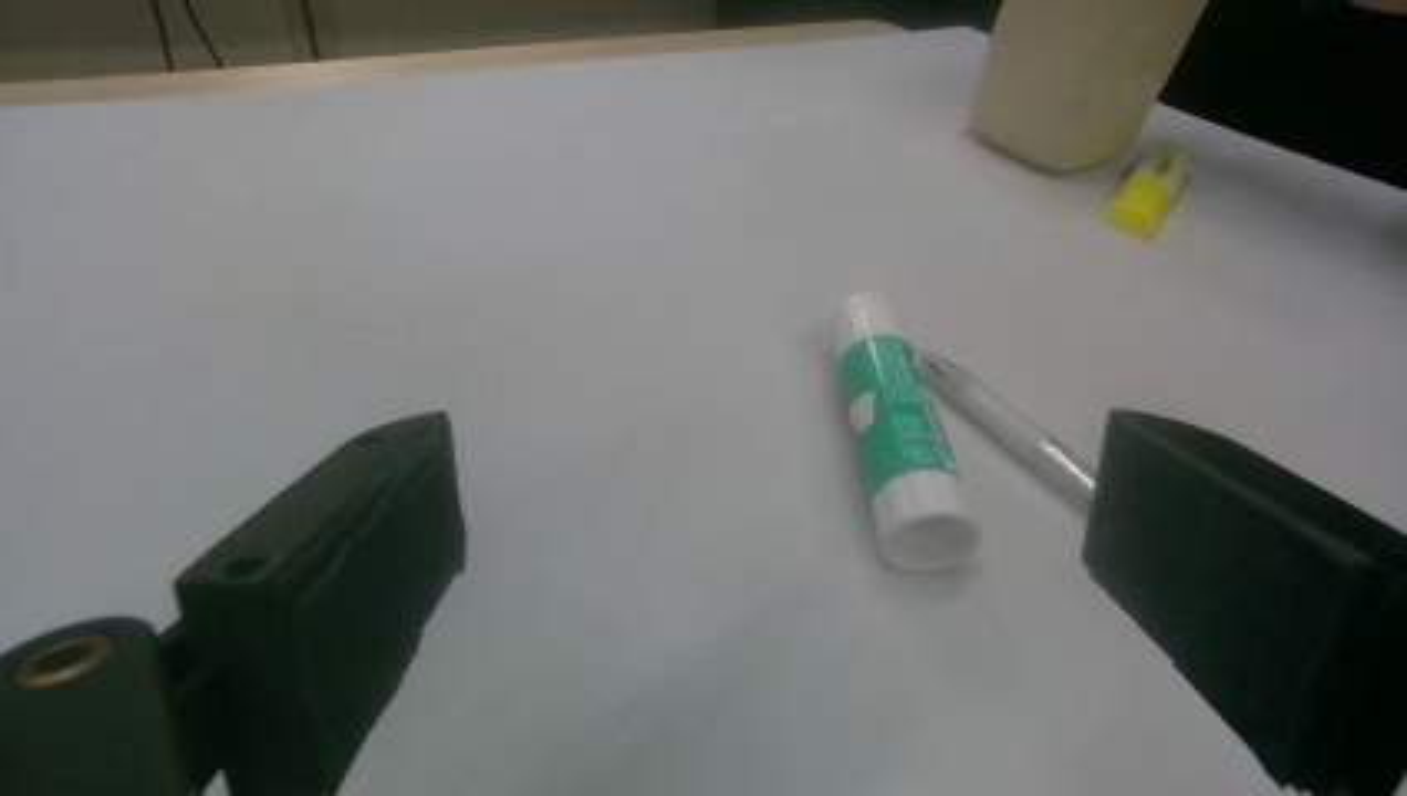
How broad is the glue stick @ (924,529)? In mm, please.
A grasp on the glue stick @ (924,529) requires a jaw opening of about 23 mm.
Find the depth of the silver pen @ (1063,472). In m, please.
The silver pen @ (1063,472) appears at a camera distance of 0.22 m.
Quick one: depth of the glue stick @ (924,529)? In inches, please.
In this image, the depth of the glue stick @ (924,529) is roughly 7 in.
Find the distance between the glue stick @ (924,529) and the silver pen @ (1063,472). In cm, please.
Straight-line distance, the glue stick @ (924,529) to the silver pen @ (1063,472): 7 cm.
